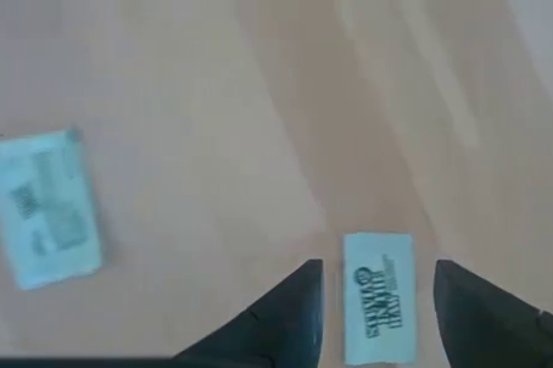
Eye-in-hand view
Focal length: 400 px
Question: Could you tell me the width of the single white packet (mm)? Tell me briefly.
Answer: I'd estimate 35 millimetres.

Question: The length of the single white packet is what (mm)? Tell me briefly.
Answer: It measures roughly 62 millimetres.

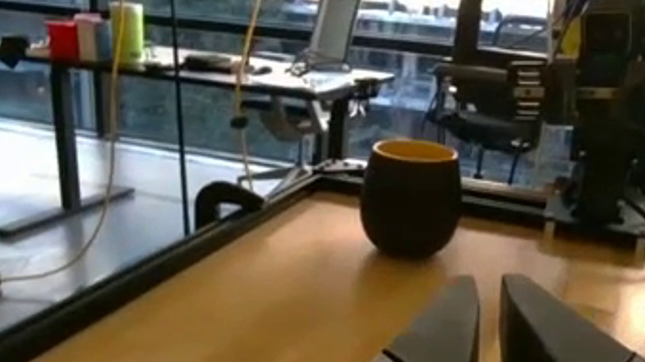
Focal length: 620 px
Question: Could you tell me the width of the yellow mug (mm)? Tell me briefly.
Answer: I'd estimate 101 millimetres.

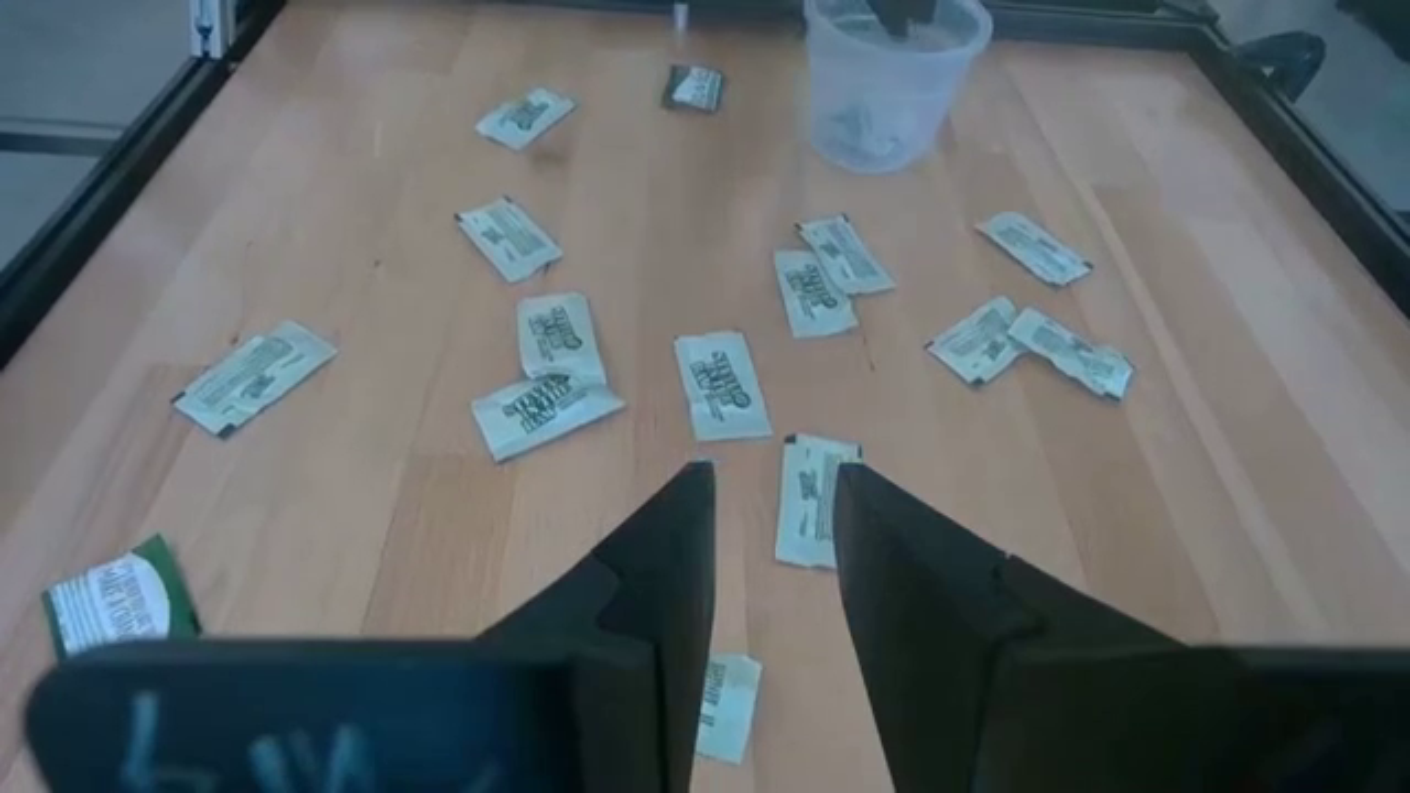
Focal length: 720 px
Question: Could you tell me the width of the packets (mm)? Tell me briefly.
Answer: I'd estimate 34 millimetres.

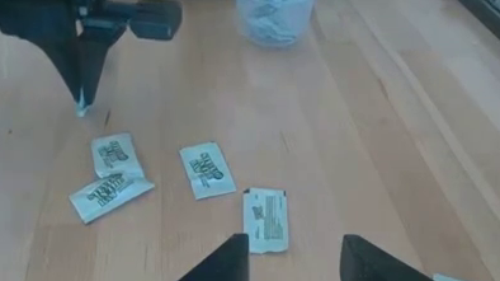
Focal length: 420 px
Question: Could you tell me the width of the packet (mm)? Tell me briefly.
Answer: I'd estimate 34 millimetres.

